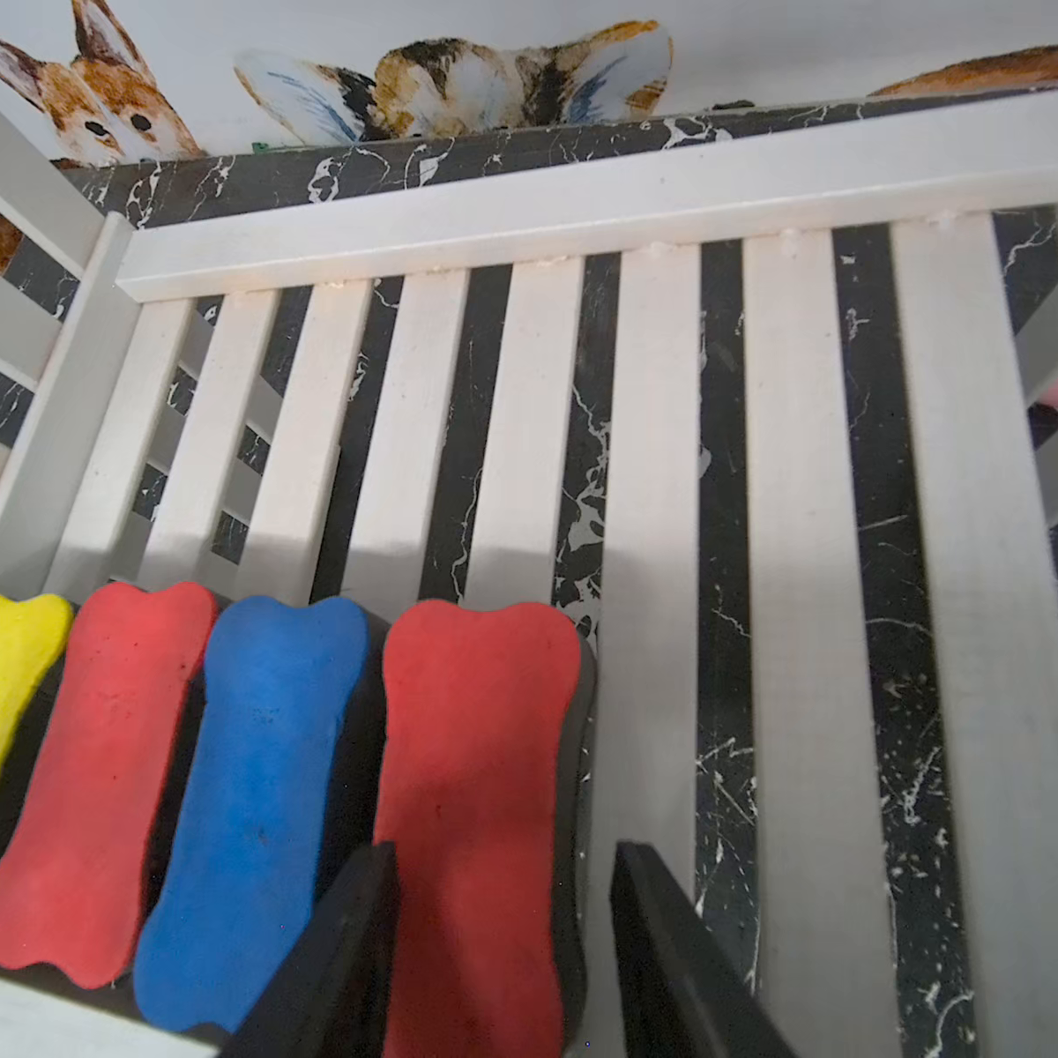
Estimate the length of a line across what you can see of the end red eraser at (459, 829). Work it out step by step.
True size ≈ 3.4 cm
Edge pixels: (375, 826), (578, 834)
Apparent size = sqrt((578 - 375)^2 + (834 - 826)^2) = 203 px
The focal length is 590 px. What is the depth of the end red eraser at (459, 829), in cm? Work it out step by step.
Depth = focal length * true size / apparent size = 590 * 3.4 / 203 = 9.9 cm
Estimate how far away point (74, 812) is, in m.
0.117
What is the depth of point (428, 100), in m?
0.403
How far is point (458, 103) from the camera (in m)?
0.399
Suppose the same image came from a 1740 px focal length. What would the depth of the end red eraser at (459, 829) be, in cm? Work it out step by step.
Depth = focal length * true size / apparent size = 1740 * 3.4 / 203 = 29.1 cm
